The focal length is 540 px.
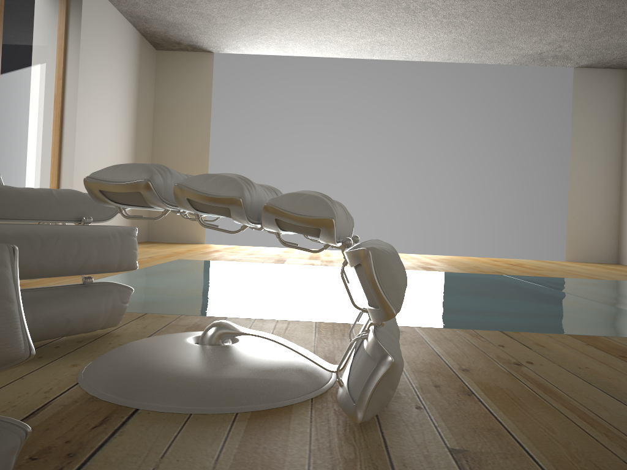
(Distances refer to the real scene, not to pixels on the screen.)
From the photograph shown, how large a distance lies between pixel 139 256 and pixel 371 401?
12.6 feet

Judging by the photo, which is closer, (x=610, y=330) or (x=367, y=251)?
(x=367, y=251)

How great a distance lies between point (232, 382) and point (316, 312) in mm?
1056

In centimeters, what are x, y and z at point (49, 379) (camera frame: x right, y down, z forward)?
(-52, 32, 108)

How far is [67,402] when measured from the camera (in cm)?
95

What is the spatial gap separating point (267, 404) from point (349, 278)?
2447mm

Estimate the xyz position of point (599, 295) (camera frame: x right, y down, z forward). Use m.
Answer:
(1.61, 0.43, 3.06)

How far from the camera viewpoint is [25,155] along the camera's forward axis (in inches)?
170

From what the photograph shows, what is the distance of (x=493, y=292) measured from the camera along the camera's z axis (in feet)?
9.82

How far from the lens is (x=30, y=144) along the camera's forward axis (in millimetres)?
4370

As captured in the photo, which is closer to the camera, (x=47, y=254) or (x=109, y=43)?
(x=47, y=254)

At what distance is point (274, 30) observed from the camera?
6.02m

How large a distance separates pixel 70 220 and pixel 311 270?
253cm

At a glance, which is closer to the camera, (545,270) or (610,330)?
(610,330)

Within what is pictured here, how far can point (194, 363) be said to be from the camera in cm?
105

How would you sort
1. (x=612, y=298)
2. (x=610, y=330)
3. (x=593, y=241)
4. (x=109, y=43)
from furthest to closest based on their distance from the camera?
(x=593, y=241)
(x=109, y=43)
(x=612, y=298)
(x=610, y=330)

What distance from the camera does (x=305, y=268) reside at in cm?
398

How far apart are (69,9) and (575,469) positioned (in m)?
5.28

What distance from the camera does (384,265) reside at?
2.92ft

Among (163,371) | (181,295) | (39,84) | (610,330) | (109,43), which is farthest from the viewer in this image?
(109,43)

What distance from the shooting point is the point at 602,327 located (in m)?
2.01

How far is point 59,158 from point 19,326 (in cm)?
476

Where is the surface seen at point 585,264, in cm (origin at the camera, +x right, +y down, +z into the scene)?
(316, 53, 630)
